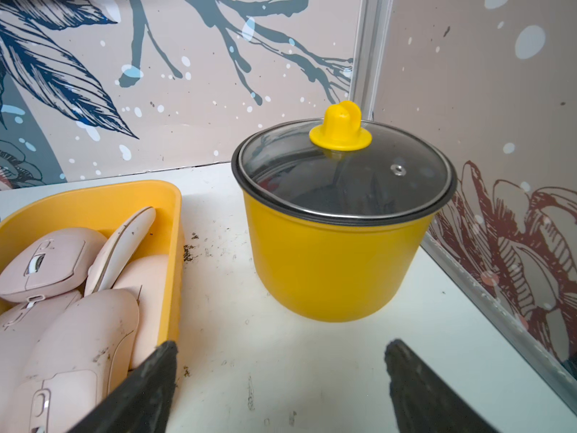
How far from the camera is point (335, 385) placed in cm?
18.6

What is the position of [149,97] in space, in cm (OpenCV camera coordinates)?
(-24.4, -19.5, 41.7)

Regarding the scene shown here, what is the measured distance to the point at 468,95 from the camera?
10.85 inches

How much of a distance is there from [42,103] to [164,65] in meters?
0.206

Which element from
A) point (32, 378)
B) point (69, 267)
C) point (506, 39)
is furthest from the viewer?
point (506, 39)

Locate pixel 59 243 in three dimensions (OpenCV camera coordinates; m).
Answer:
(-0.210, 0.023, 0.217)

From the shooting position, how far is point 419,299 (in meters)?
0.243

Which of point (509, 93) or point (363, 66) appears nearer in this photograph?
point (509, 93)

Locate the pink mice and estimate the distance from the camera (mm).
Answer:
(46, 262), 200 mm

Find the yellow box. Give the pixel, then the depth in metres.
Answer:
(87,198), 0.270 metres

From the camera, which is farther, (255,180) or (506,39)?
(506,39)

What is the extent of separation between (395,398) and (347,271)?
0.084 m

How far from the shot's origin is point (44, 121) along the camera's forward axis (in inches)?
15.52

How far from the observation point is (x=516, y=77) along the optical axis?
0.228 meters

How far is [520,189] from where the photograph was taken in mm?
242

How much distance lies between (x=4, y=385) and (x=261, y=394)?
6.76 inches

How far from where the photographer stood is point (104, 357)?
0.514 ft

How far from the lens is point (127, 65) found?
0.386 m

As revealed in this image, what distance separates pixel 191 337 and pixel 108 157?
0.403 meters
